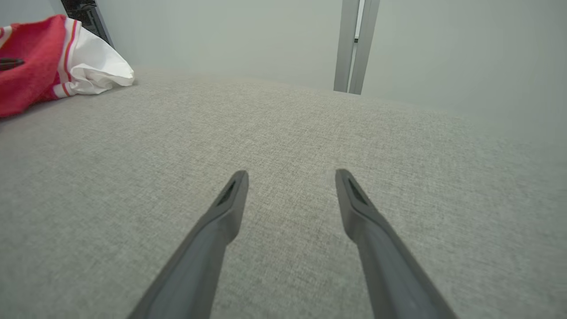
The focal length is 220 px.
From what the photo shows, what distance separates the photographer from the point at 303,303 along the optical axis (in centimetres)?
9.1

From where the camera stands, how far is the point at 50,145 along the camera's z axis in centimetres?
19.7

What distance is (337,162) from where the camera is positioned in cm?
16.0

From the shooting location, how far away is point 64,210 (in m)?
0.135

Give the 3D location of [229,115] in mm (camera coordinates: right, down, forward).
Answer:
(-55, -44, 225)

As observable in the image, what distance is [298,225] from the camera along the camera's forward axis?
12.0 centimetres

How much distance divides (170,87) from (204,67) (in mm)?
539

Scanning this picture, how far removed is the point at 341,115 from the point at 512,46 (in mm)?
464

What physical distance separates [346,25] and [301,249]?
56.4 centimetres

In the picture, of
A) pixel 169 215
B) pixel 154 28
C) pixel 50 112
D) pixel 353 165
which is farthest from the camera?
pixel 154 28

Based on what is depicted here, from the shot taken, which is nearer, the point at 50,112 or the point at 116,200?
the point at 116,200

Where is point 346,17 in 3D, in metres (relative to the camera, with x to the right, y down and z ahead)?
(0.149, -0.332, 0.508)

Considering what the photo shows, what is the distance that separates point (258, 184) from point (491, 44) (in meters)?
0.566

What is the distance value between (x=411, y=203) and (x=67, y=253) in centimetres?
19.6

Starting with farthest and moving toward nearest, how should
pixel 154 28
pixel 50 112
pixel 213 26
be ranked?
pixel 154 28 → pixel 213 26 → pixel 50 112

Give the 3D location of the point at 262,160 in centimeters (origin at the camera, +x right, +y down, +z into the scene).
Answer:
(-1.6, 0.1, 16.5)

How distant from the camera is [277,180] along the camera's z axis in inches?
5.80

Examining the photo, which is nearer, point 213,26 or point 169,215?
point 169,215

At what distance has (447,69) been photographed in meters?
0.473

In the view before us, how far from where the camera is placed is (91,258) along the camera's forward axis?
11.0 cm

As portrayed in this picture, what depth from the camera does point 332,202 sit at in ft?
0.430

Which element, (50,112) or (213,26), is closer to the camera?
(50,112)

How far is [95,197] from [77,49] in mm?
285
